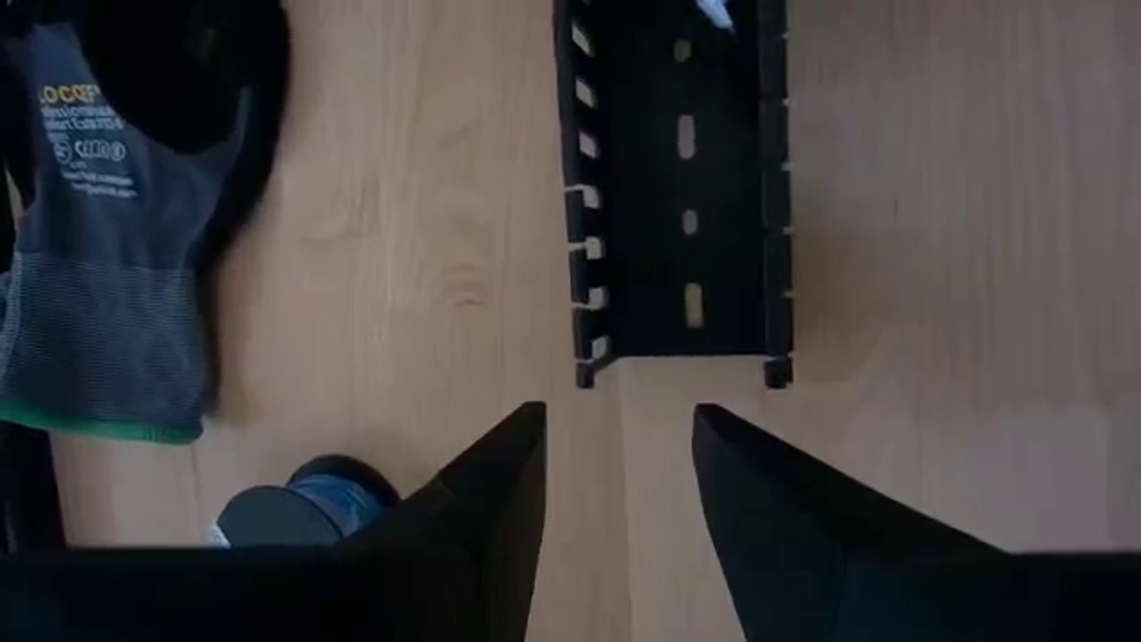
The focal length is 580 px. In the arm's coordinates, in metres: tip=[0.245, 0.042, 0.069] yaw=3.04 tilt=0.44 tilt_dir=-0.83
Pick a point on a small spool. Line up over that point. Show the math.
Small spool: pixel (339, 496)
Spot straight below the gripper: (689, 372)
Gap right in the picture ≈ -0.125 m
Gap up in the picture ≈ -0.051 m
Picture right, in the arm's axes = (cos(yaw), sin(yaw)) = (cos(3.04), sin(3.04)) = (-0.995, 0.101)
Picture up, in the arm's axes = (-sin(yaw), cos(yaw)) = (-0.101, -0.995)
Move = gap right * picture right + gap up * picture up = -0.125 * (-0.995, 0.101) + (-0.051) * (-0.101, -0.995) = (0.130, 0.038) m
New position = tip + move = (0.245, 0.042) + (0.130, 0.038) = (0.375, 0.080) m
Distance to move = sqrt(0.130^2 + 0.038^2) = 0.135 m
Already lined up (within 0.02 m)? 0.135 >= 0.02, so no
